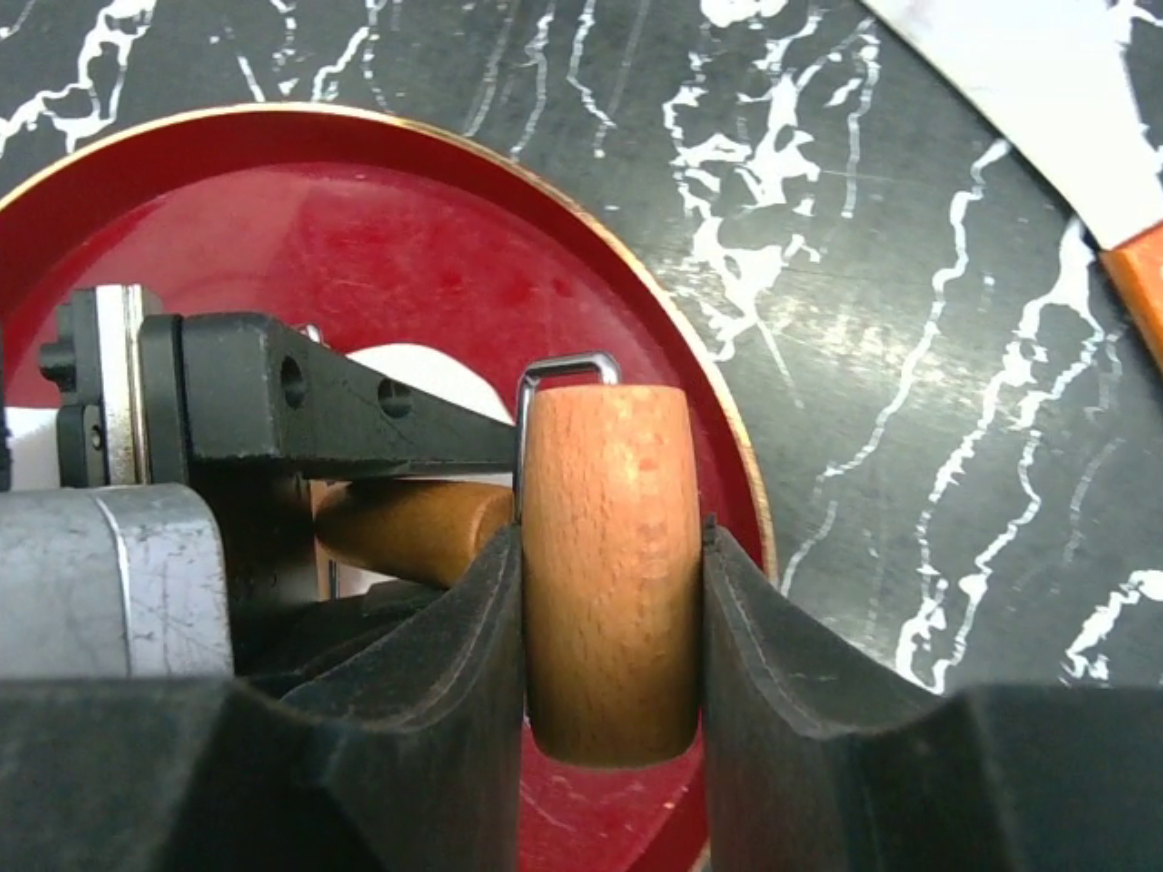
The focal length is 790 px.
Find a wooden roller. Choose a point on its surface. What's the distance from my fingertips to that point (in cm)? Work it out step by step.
Where the fingertips would meet: pixel (588, 537), depth ≈ 14.9 cm
Wooden roller: pixel (609, 498), depth ≈ 12.0 cm
Forward = object depth - fingertip depth = 12.0 - 14.9 = -2.9 cm
Right of the fingertips ≈ 0.5 cm
Down from the fingertips ≈ -0.9 cm
Straight-line distance = sqrt(forward^2 + right^2 + down^2) = sqrt((-2.9)^2 + 0.5^2 + (-0.9)^2) = 3.1 cm
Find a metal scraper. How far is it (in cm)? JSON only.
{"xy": [1027, 53], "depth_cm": 23.6}
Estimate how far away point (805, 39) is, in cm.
24.3
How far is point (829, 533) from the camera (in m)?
0.252
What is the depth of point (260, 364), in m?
0.115
